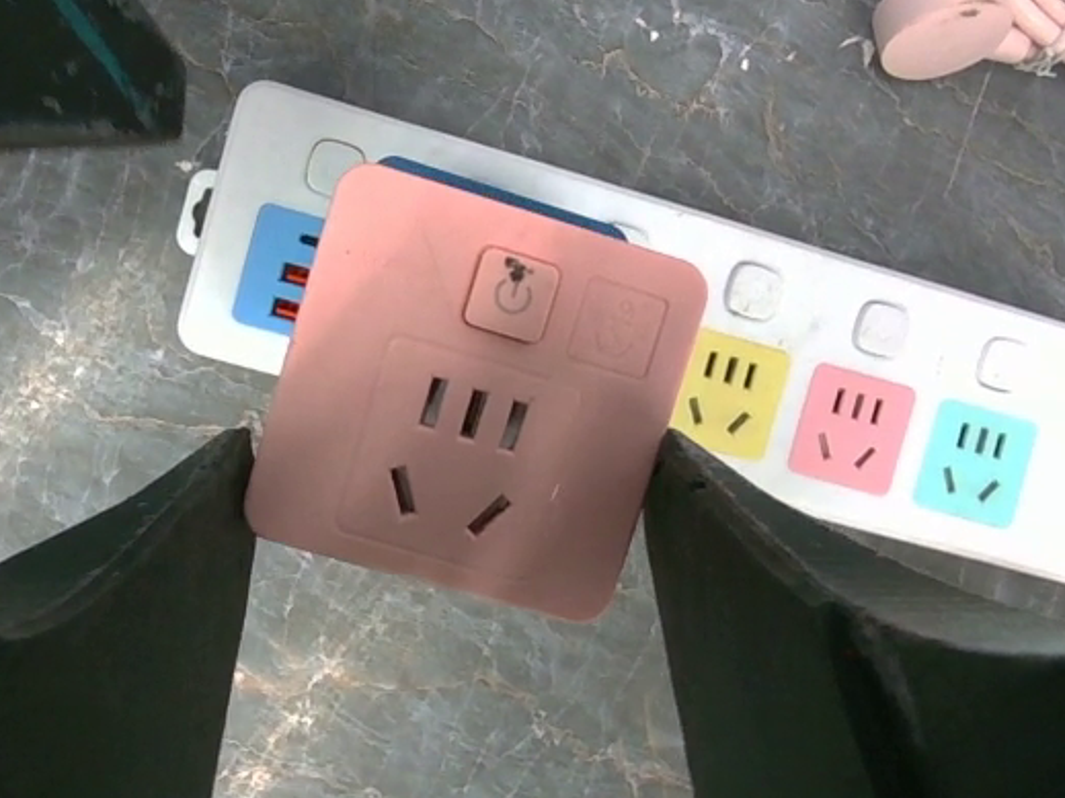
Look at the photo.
- If this photo were mirrored left-to-right, would the pink adapter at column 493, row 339 appear on the right or left of the blue cube socket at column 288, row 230?
- left
- To put the pink adapter on the opposite side of the blue cube socket in the camera's view, should it be moved left or right?
- left
- In a re-render with exponential distance fog, which would show weaker contrast, the blue cube socket or the pink adapter?
- the blue cube socket
